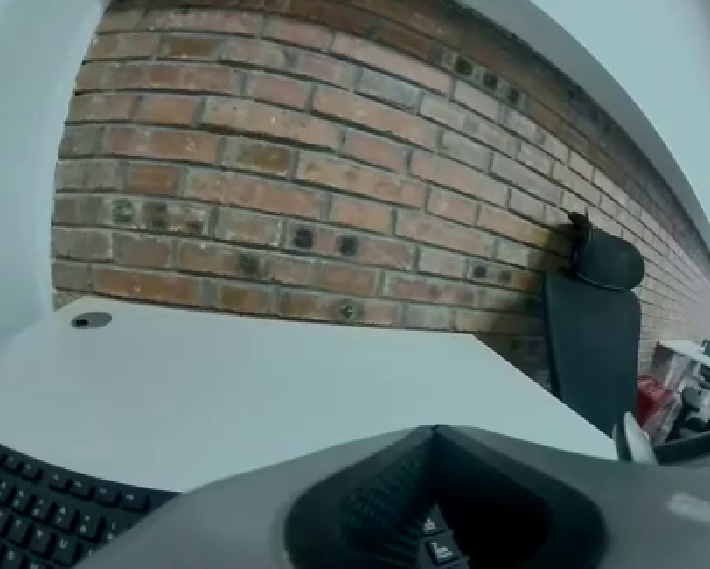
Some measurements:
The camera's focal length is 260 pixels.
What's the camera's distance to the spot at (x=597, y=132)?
19.4 in.
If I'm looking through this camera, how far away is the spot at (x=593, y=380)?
15.7 in.
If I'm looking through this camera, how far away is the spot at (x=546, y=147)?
19.1 in.
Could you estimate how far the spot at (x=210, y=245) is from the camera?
17.3 in.
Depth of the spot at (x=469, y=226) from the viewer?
19.8 in.
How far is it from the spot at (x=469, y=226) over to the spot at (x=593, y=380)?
17.5 in.
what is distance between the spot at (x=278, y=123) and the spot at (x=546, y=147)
22.7 in.
